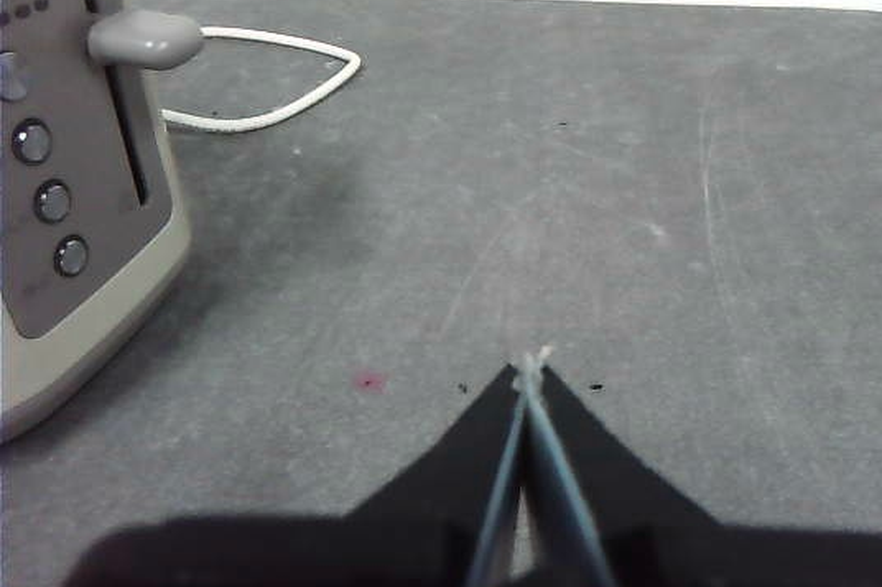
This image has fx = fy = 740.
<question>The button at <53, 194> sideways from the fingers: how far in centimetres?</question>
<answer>15.0 cm to the left to line up with the button at <53, 194>.</answer>
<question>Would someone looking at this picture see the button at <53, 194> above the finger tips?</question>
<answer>Yes.</answer>
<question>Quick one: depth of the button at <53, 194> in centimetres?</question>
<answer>Close to 23.1 cm.</answer>
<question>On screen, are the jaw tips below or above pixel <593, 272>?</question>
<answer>The jaw tips appear below pixel <593, 272> in the photo.</answer>
